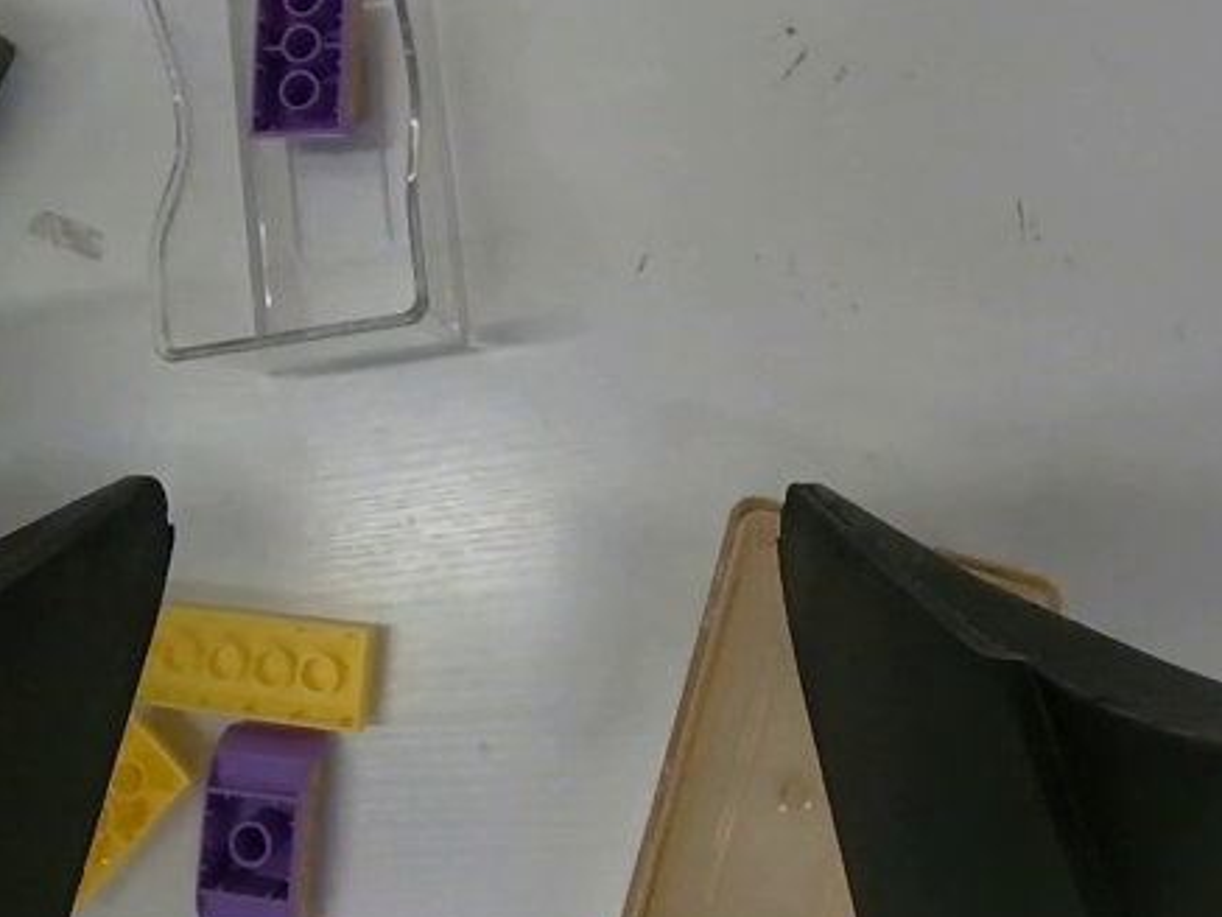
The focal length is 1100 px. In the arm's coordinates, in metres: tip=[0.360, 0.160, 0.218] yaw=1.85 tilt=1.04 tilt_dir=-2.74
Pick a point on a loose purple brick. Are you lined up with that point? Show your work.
Loose purple brick: at (258, 828)
Where the gripper would land if it went straight down: (631, 526)
Offset right in the picture ~ -0.114 m
Offset up in the picture ~ -0.093 m
Picture right, in the arm's axes = (cos(yaw), sin(yaw)) = (cos(1.85), sin(1.85)) = (-0.276, 0.961)
Picture up, in the arm's axes = (-sin(yaw), cos(yaw)) = (-0.961, -0.276)
Move = offset right * picture right + offset up * picture up = -0.114 * (-0.276, 0.961) + (-0.093) * (-0.961, -0.276) = (0.121, -0.084) m
New position = tip + move = (0.360, 0.160) + (0.121, -0.084) = (0.481, 0.076) m
Length of the move = sqrt(0.121**2 + (-0.084)**2) = 0.147 m
Lined up (within 0.02 m)? 0.147 >= 0.02, so no
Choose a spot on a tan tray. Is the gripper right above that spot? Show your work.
Tan tray: at (767, 879)
Where the gripper would land if it went straight down: (631, 526)
Offset right in the picture ~ 0.039 m
Offset up in the picture ~ -0.104 m
Picture right, in the arm's axes = (cos(yaw), sin(yaw)) = (cos(1.85), sin(1.85)) = (-0.276, 0.961)
Picture up, in the arm's axes = (-sin(yaw), cos(yaw)) = (-0.961, -0.276)
Move = offset right * picture right + offset up * picture up = 0.039 * (-0.276, 0.961) + (-0.104) * (-0.961, -0.276) = (0.089, 0.066) m
New position = tip + move = (0.360, 0.160) + (0.089, 0.066) = (0.449, 0.226) m
Length of the move = sqrt(0.089**2 + 0.066**2) = 0.111 m
Lined up (within 0.02 m)? 0.111 >= 0.02, so no
